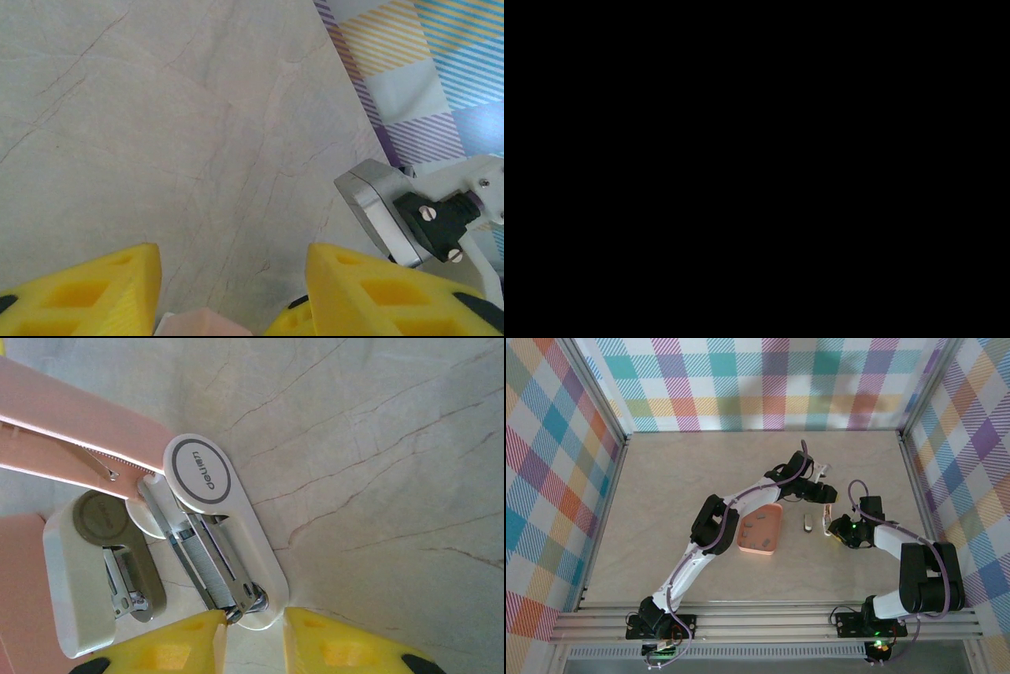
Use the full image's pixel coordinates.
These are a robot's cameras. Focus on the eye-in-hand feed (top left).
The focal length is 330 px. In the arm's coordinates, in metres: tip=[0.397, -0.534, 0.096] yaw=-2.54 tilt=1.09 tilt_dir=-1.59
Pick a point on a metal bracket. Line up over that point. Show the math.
Metal bracket: at (378, 205)
Where the gripper would land: (110, 259)
Error right in the image ~ 0.068 m
Error up in the image ~ 0.019 m
Image right, in the arm's axes = (cos(yaw), sin(yaw)) = (cos(-2.54), sin(-2.54)) = (-0.824, -0.566)
Image up, in the arm's axes = (-sin(yaw), cos(yaw)) = (0.566, -0.824)
Move = error right * image right + error up * image up = 0.068 * (-0.824, -0.566) + 0.019 * (0.566, -0.824) = (-0.045, -0.054) m
New position = tip + move = (0.397, -0.534) + (-0.045, -0.054) = (0.352, -0.588) m
Distance to move = sqrt((-0.045)**2 + (-0.054)**2) = 0.070 m
Already lined up (within 0.02 m)? 0.070 >= 0.02, so no
